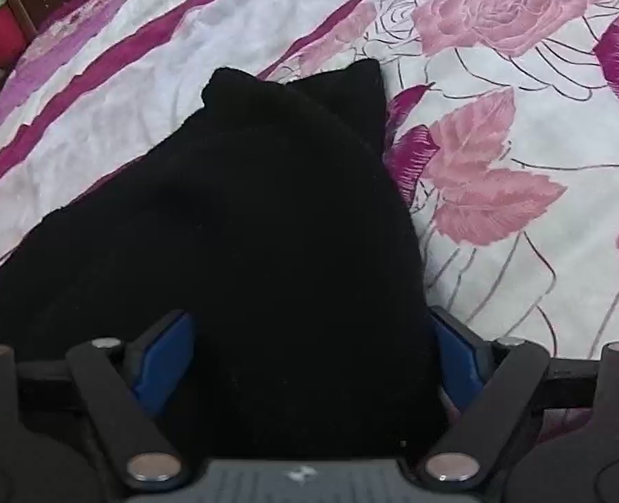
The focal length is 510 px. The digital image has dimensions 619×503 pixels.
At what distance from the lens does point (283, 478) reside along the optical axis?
5.8 centimetres

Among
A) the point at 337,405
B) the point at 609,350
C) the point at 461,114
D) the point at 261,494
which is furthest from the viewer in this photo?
the point at 461,114

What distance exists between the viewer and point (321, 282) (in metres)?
0.148

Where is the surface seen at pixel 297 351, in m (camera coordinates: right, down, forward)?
(-0.003, 0.027, 0.139)

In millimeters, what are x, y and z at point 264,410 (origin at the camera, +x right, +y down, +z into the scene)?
(-12, 43, 133)

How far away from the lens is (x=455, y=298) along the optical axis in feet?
0.505

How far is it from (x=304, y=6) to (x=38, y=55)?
4.399ft

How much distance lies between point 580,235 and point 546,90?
2.71 inches

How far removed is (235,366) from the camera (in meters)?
0.146

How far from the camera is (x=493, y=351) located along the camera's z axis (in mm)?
99

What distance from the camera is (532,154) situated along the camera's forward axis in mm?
165

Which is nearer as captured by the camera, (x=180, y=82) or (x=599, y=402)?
(x=599, y=402)

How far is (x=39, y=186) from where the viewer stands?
0.429 metres

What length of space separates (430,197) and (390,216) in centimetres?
3.8

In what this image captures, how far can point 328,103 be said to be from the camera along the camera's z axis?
0.229 meters

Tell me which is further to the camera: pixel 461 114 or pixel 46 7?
pixel 46 7

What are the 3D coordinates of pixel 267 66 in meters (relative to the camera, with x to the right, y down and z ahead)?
(-0.028, -0.123, 0.325)

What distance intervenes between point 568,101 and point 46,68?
1.252m

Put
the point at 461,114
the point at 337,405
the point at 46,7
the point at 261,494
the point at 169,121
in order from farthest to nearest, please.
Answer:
the point at 46,7, the point at 169,121, the point at 461,114, the point at 337,405, the point at 261,494

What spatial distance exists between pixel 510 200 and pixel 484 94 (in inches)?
2.24

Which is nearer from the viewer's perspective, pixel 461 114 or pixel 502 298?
pixel 502 298

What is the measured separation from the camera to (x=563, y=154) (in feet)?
0.518

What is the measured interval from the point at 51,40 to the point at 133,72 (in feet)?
4.017
